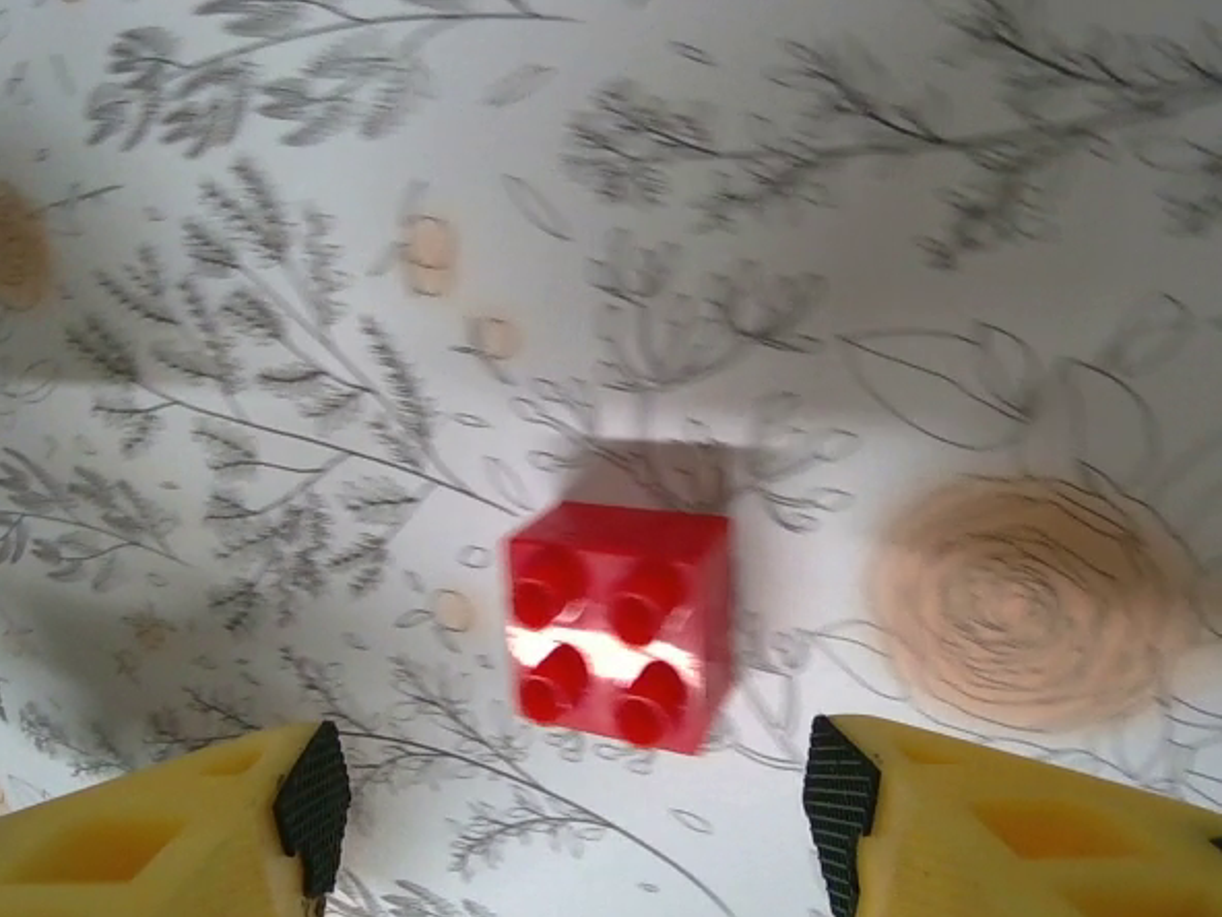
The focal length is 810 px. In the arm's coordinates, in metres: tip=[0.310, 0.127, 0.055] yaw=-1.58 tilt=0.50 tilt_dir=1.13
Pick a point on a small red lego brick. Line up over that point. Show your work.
Small red lego brick: pixel (618, 630)
Where the gripper would land: (651, 663)
Offset right in the image ≈ -0.005 m
Offset up in the image ≈ 0.004 m
Image right, in the arm's axes = (cos(yaw), sin(yaw)) = (cos(-1.58), sin(-1.58)) = (-0.009, -1.000)
Image up, in the arm's axes = (-sin(yaw), cos(yaw)) = (1.000, -0.009)
Move = offset right × image right + offset up × image up = -0.005 × (-0.009, -1.000) + 0.004 × (1.000, -0.009) = (0.004, 0.005) m
Goal = tip + move = (0.310, 0.127) + (0.004, 0.005) = (0.314, 0.132) m
Distance to move = √(0.004² + 0.005²) = 0.006 m
Lined up to begin with (within 0.02 m)? 0.006 < 0.02, so yes
